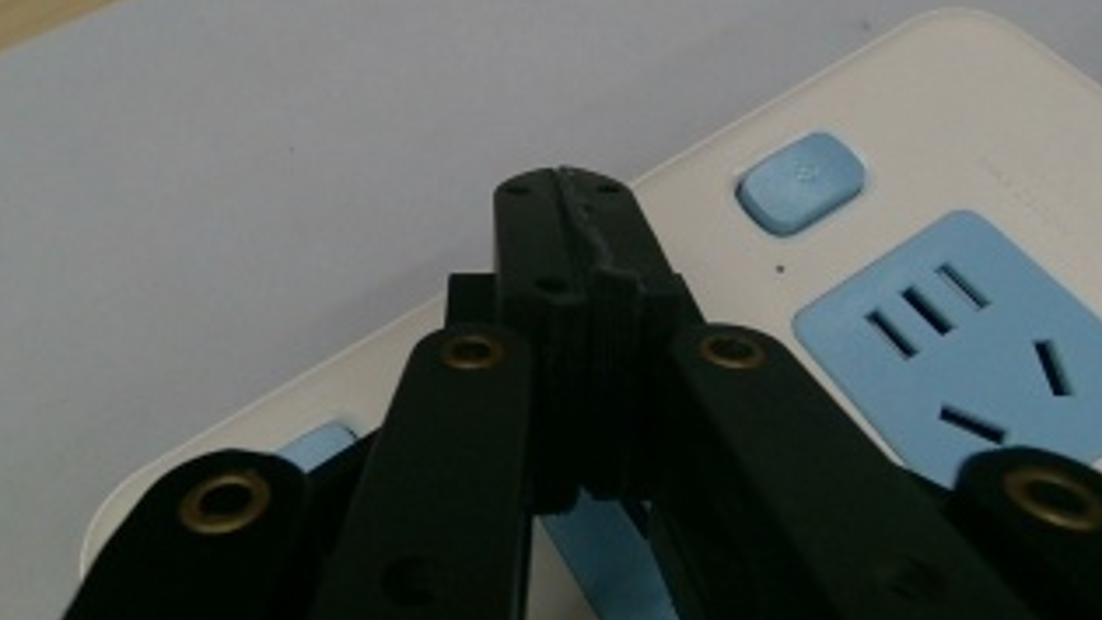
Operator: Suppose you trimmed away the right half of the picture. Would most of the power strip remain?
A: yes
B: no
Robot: B: no
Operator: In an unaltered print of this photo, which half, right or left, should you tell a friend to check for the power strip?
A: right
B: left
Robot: A: right
